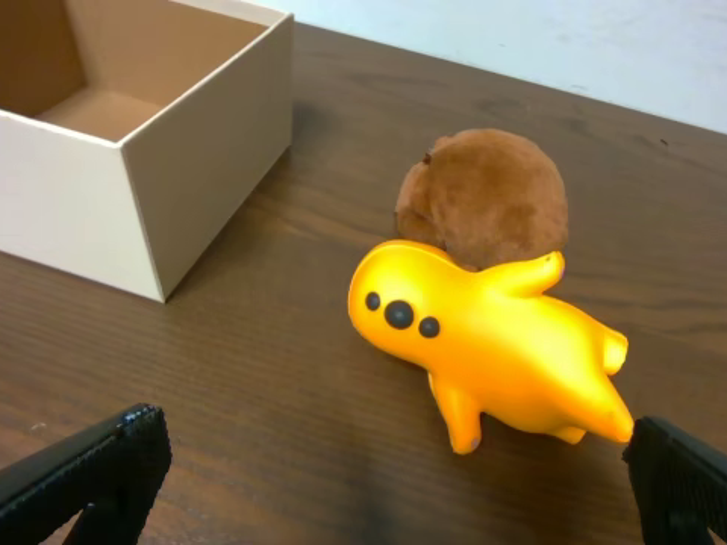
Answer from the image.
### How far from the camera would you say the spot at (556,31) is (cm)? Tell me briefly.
The spot at (556,31) appears at a camera distance of 51.0 cm.

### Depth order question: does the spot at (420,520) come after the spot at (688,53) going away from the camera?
no

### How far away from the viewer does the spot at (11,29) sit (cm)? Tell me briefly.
The estimated depth of the spot at (11,29) from the camera is 32.6 cm.

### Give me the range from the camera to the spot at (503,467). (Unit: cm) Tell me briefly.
The estimated depth of the spot at (503,467) from the camera is 23.5 cm.

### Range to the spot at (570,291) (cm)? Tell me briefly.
The spot at (570,291) sits 32.5 cm from the camera.

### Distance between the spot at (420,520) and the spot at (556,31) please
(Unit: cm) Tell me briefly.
The 3D distance between the spot at (420,520) and the spot at (556,31) comes to 50.6 cm.

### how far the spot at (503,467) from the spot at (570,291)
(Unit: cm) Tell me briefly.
A string stretched from the spot at (503,467) to the spot at (570,291) would measure 14.1 cm.

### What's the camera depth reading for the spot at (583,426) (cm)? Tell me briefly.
The distance from the camera to the spot at (583,426) is 20.4 cm.

